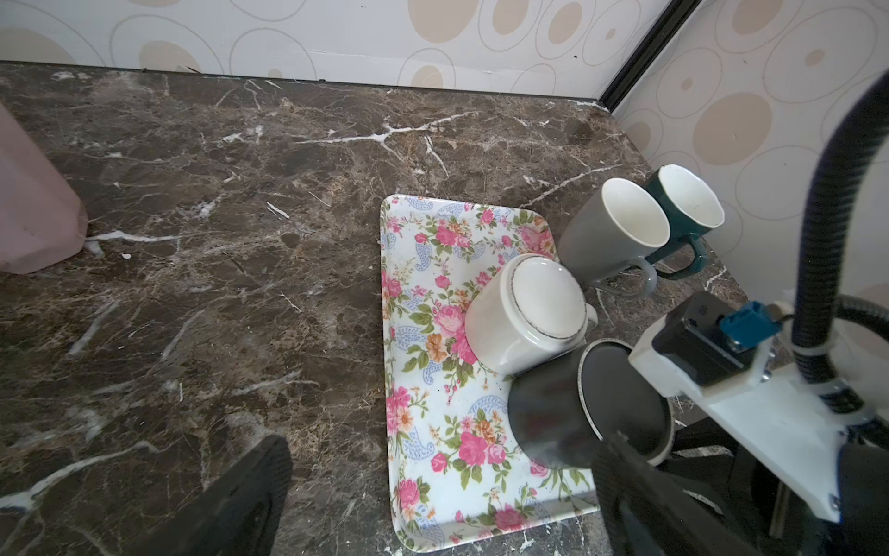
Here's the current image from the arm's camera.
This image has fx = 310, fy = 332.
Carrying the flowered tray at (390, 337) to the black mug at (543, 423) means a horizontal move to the right in the frame.
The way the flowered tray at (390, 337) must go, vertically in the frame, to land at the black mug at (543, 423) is down.
